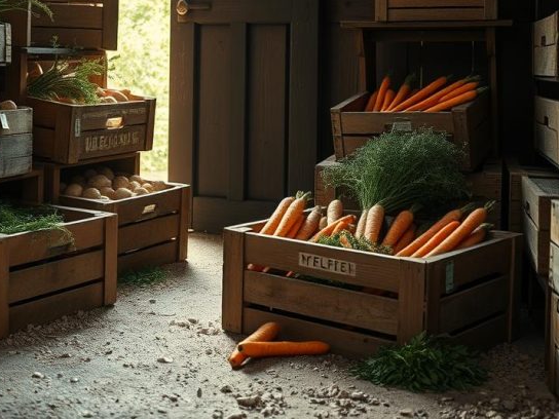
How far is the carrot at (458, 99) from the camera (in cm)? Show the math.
Endpoints: (427, 112), (485, 88)
Physical size ≈ 27.6 cm
Size in pixels = sqrt((485 - 427)^2 + (112 - 88)^2) = 63 px
Focal length ≈ 1020 px
Distance from the camera = focal length * physical size / size in pixels = 1020 * 27.6 / 63 = 446.9 cm
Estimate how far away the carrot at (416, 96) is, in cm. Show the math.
Endpoints: (394, 111), (447, 78)
Physical size ≈ 28.4 cm
Size in pixels = sqrt((447 - 394)^2 + (111 - 78)^2) = 62 px
Distance from the camera = focal length * physical size / size in pixels = 1020 * 28.4 / 62 = 467.2 cm
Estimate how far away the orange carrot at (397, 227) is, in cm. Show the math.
Endpoints: (409, 210), (389, 248)
Physical size ≈ 16.1 cm
Size in pixels = sqrt((409 - 389)^2 + (248 - 210)^2) = 43 px
Distance from the camera = focal length * physical size / size in pixels = 1020 * 16.1 / 43 = 381.9 cm
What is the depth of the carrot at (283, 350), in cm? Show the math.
Endpoints: (237, 350), (330, 348)
Physical size ≈ 31.7 cm
Size in pixels = sqrt((330 - 237)^2 + (350 - 348)^2) = 93 px
Distance from the camera = focal length * physical size / size in pixels = 1020 * 31.7 / 93 = 347.7 cm
